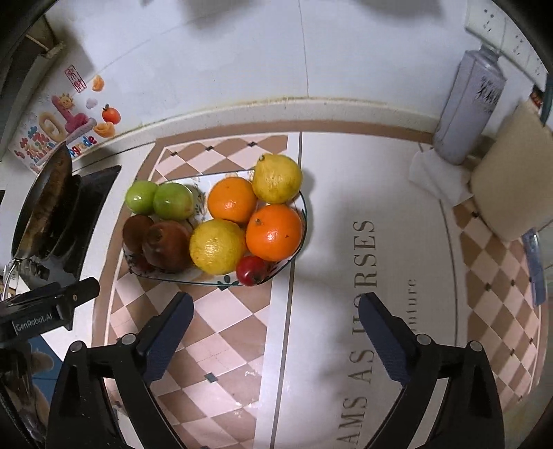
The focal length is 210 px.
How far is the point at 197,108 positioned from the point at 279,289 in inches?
14.48

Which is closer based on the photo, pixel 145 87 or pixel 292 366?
pixel 292 366

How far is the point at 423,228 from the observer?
239mm

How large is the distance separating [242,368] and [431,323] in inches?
9.16

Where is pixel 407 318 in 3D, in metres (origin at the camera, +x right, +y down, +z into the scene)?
(0.156, 0.099, 0.200)

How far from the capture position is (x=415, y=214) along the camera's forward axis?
0.818 feet

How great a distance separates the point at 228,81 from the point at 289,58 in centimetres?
11.3

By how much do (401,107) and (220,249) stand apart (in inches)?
15.23

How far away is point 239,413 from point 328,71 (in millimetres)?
494

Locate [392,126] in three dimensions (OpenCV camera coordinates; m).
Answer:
(0.225, -0.206, 0.321)

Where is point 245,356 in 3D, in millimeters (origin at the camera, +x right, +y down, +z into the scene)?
(-32, 139, 212)

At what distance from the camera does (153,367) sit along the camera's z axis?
2.47 inches

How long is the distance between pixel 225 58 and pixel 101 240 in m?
0.40

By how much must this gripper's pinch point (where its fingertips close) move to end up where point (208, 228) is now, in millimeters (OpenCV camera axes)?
(-68, -43, 80)

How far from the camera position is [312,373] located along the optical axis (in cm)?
19.4

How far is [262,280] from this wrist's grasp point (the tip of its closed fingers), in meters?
0.08

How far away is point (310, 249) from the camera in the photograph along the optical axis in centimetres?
25.3

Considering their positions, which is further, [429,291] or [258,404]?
[429,291]

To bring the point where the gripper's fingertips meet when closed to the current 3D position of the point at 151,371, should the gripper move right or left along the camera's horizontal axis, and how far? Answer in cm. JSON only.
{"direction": "left", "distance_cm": 5.0}

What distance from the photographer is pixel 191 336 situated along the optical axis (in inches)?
8.99

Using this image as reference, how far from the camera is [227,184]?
241mm

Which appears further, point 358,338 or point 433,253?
point 433,253

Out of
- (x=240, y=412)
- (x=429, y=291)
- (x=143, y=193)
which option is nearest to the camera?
(x=240, y=412)

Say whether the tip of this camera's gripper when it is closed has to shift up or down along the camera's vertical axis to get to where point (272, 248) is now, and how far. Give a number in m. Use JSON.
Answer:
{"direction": "up", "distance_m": 0.023}

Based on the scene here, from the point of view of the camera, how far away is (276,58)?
24.9 centimetres

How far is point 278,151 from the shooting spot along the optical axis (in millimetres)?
327

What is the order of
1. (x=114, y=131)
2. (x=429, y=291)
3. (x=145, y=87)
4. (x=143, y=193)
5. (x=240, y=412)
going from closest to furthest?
(x=240, y=412)
(x=429, y=291)
(x=143, y=193)
(x=145, y=87)
(x=114, y=131)
